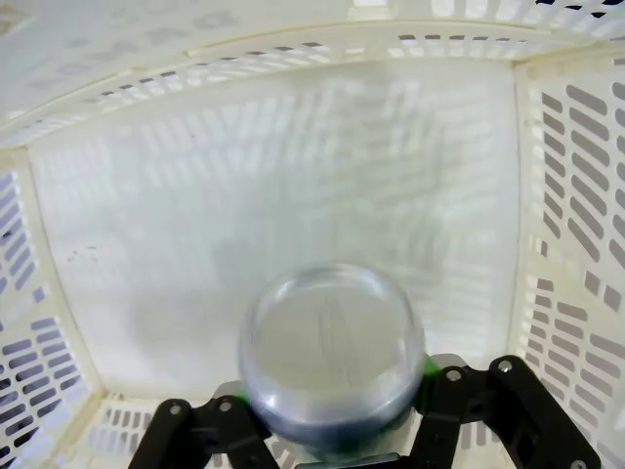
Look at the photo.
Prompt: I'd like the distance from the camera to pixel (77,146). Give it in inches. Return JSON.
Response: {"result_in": 7.5}

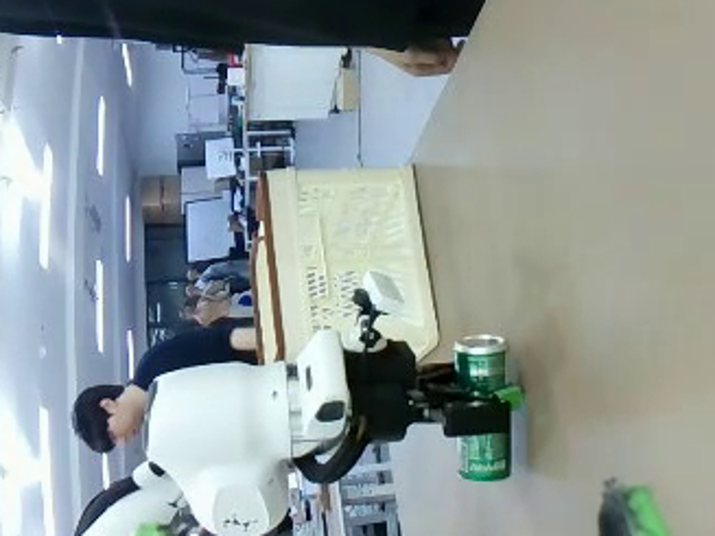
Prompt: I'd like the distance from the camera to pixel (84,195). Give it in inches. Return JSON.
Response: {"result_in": 187.3}

